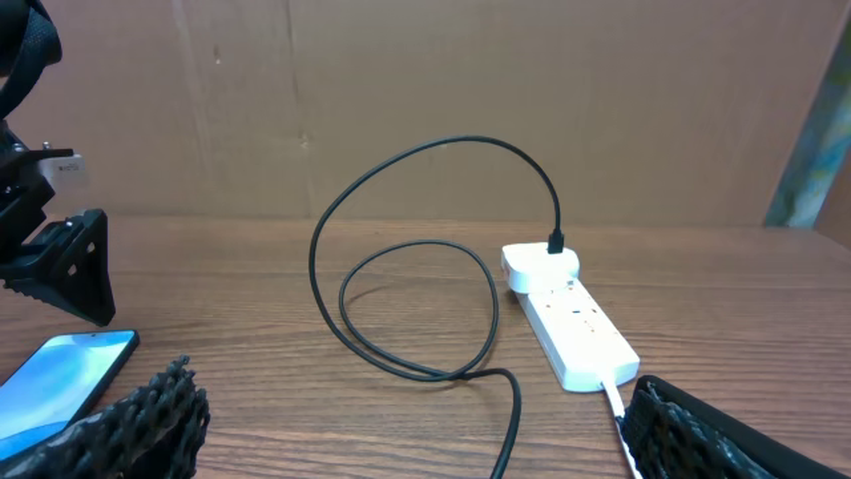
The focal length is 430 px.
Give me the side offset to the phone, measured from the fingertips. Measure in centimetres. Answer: Left 27.9 centimeters.
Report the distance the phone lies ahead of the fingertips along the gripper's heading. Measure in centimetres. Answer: 17.4 centimeters.
